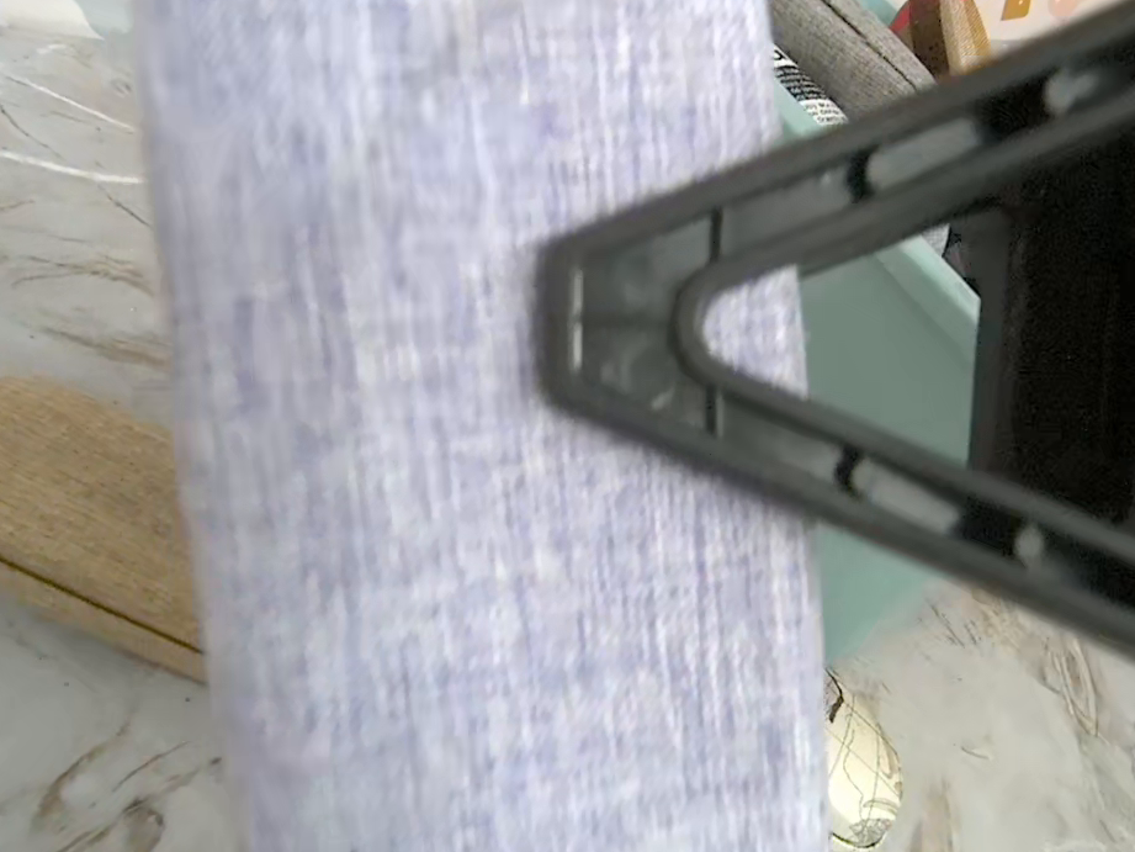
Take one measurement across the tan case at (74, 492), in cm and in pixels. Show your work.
Physical size ≈ 6.3 cm
Opposite edges: (21, 602), (117, 404)
Size in pixels = √((117 − 21)² + (602 − 404)²) = 220 px
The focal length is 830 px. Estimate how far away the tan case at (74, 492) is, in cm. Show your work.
Depth = focal length × physical size ÷ size in pixels = 830 × 6.3 ÷ 220 = 23.8 cm
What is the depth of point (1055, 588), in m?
0.074
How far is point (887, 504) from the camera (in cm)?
7.8
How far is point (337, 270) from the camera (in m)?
0.074
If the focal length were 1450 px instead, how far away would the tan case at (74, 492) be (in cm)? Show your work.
Depth = focal length × physical size ÷ size in pixels = 1450 × 6.3 ÷ 220 = 41.5 cm
